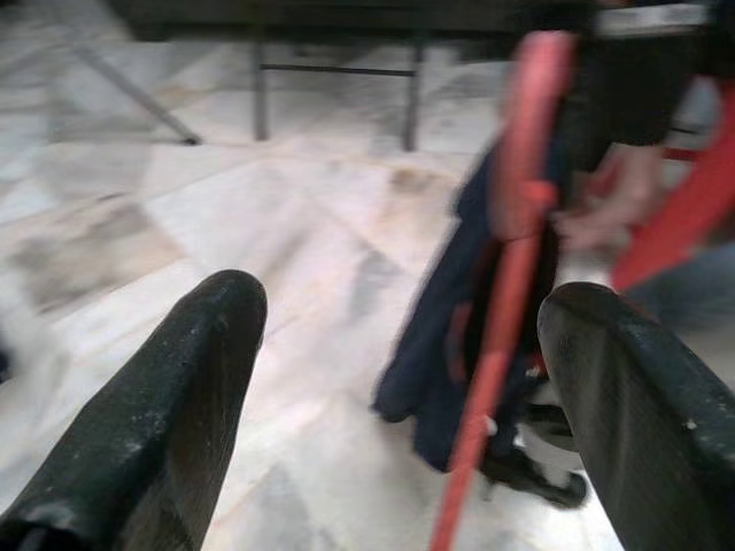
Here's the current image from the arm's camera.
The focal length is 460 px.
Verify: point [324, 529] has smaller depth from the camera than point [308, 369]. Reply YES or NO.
YES
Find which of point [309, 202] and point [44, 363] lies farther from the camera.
point [309, 202]
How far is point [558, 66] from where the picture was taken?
8.1 inches
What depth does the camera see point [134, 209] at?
43.2 inches
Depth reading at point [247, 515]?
29.0 inches
